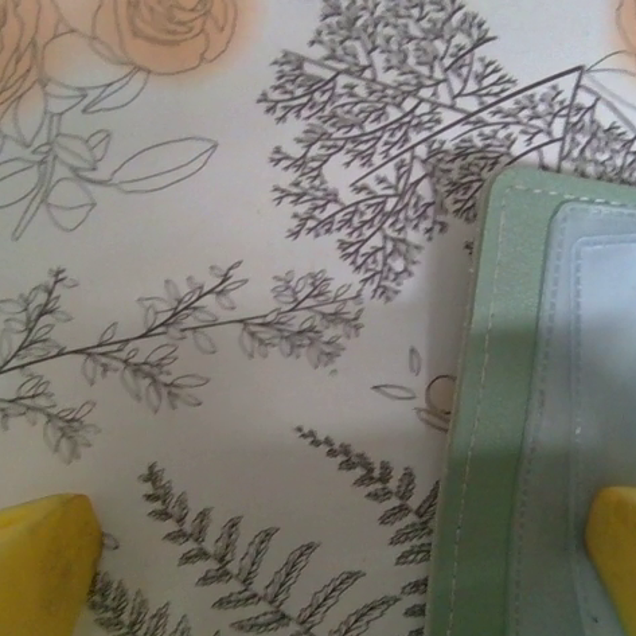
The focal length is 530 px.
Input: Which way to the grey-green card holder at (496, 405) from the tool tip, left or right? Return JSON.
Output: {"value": "right"}
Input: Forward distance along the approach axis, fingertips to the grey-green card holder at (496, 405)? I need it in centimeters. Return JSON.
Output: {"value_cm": 0.6}
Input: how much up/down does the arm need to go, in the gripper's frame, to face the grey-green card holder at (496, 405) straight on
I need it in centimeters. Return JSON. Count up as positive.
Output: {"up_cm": 2.0}
